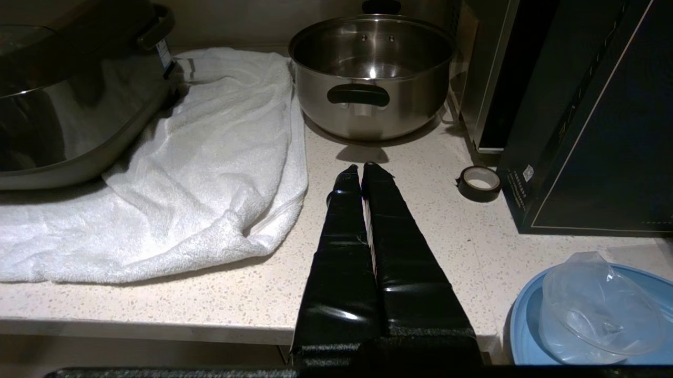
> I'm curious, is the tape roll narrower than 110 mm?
Yes
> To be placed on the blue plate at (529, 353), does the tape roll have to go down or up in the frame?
Down
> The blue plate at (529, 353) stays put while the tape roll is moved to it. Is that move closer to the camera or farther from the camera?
Closer
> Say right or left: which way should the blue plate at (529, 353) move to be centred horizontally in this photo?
Left
